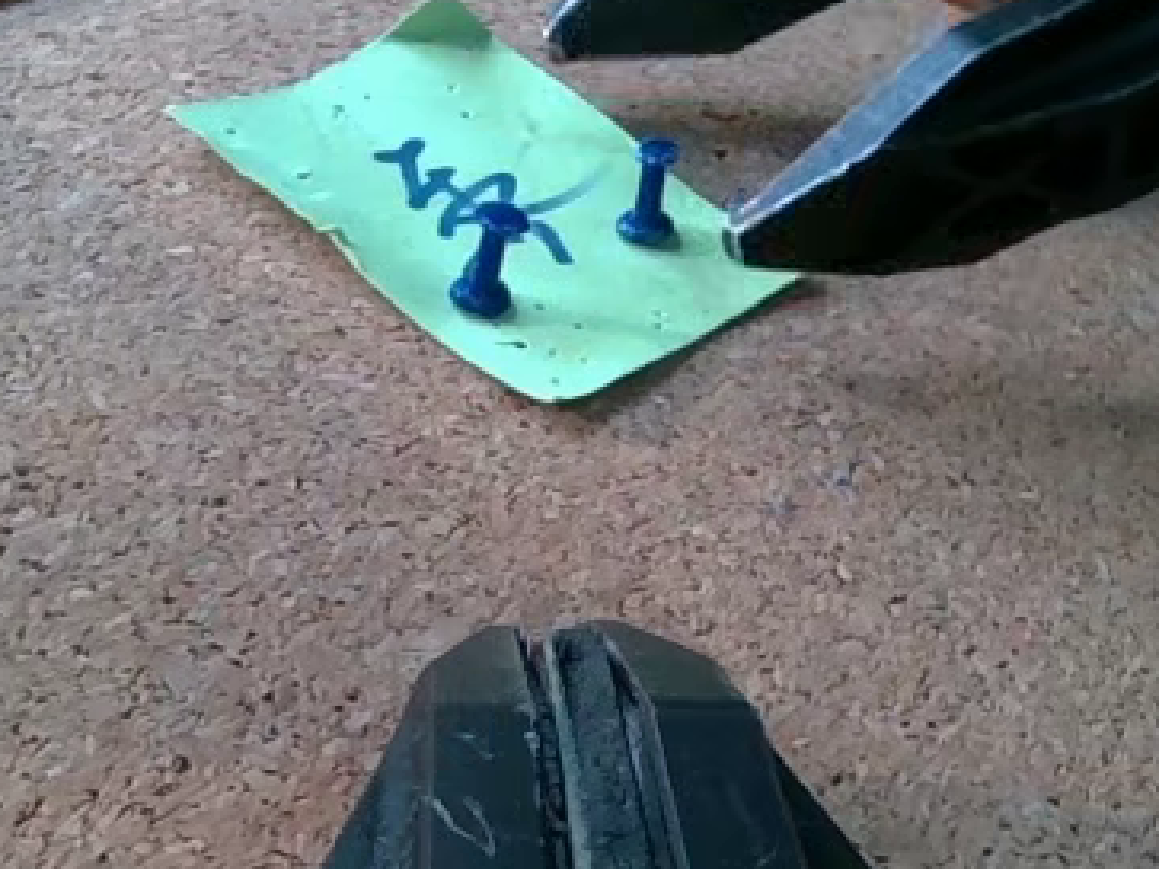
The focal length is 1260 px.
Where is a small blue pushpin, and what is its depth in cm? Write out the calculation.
Position in the image: (483, 295)
Opposite edges: (475, 315), (504, 204)
Size in the image = √((504 − 475)² + (315 − 204)²) = 115 px
Actual size ≈ 1.4 cm
Distance = focal length × actual size / size in the image = 1260 × 1.4 / 115 = 15.3 cm
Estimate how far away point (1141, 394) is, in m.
0.161
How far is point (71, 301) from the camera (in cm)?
14.3
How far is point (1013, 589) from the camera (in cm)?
13.3
